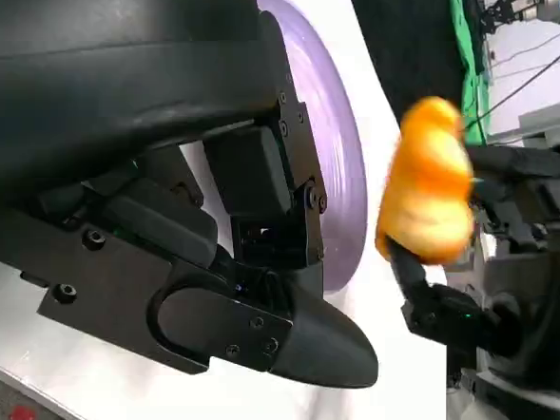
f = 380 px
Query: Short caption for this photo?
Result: Robot grippers working over a white table
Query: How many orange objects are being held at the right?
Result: One
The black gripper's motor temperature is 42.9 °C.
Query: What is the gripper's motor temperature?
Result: The gripper's motor temperature is 42.9 °C.
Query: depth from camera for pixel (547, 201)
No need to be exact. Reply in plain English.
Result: Roughly 18 centimetres.
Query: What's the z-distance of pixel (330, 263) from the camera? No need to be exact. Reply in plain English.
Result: It's 27 centimetres away.
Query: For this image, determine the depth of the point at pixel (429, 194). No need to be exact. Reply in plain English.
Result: 17 centimetres, roughly.
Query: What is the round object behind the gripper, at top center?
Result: A purple plate
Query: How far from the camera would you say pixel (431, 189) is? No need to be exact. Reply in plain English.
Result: That's 17 centimetres.
